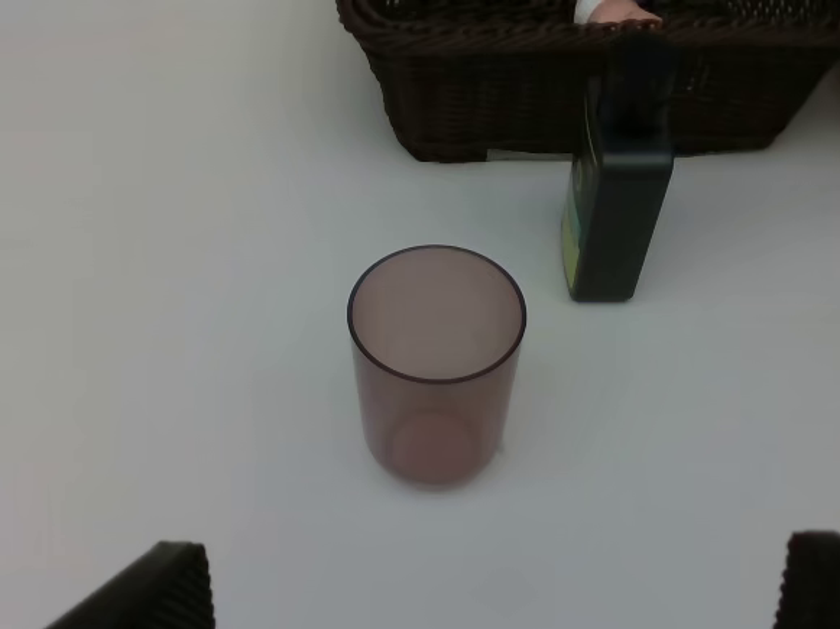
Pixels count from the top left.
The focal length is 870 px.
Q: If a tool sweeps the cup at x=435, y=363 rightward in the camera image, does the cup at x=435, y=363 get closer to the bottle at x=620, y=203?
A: Yes.
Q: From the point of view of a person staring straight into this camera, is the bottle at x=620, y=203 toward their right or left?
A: Left.
